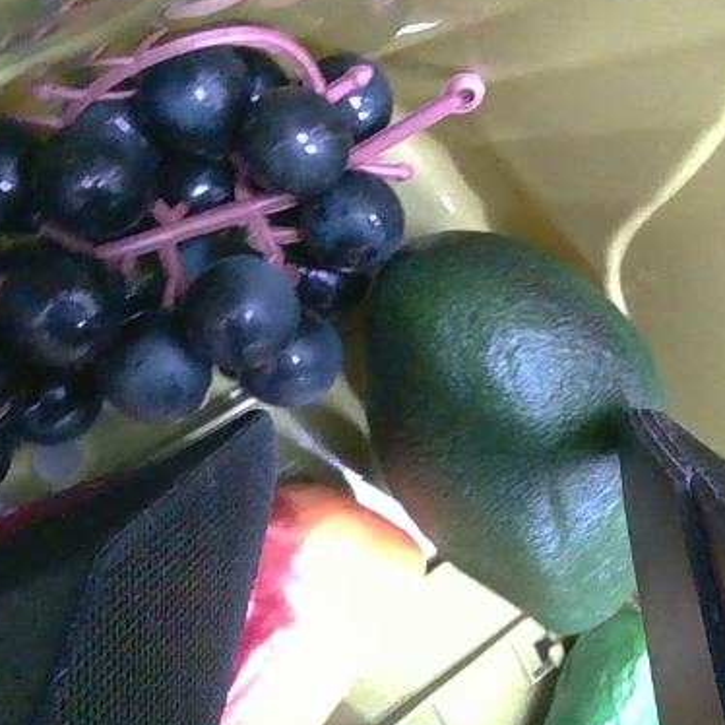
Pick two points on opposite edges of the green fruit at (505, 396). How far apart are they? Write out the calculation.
True span ~ 6.6 cm
Edge pixels: (477, 580), (529, 247)
Span in the image = sqrt((529 - 477)**2 + (580 - 247)**2) = 337 px
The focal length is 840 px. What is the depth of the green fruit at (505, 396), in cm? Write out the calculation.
Distance = focal length * true span / span in the image = 840 * 6.6 / 337 = 16.5 cm
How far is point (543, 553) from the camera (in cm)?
15.7
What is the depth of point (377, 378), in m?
0.16
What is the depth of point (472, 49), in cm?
14.0
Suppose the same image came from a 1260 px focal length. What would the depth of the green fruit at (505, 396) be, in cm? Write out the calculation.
Distance = focal length * true span / span in the image = 1260 * 6.6 / 337 = 24.7 cm
